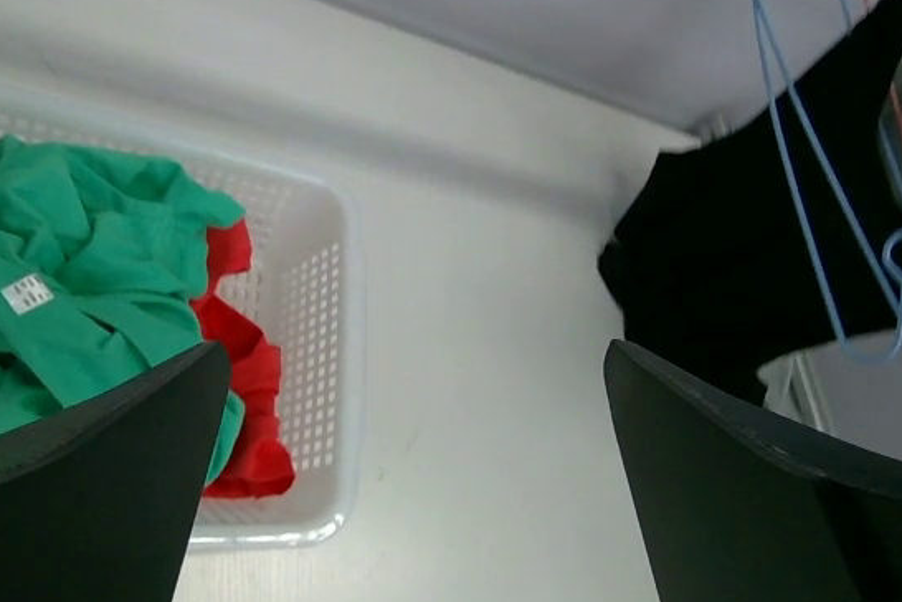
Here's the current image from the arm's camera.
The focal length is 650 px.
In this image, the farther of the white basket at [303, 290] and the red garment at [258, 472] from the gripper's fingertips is the white basket.
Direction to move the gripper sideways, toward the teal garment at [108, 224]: left.
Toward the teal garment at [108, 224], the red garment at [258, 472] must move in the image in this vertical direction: up.
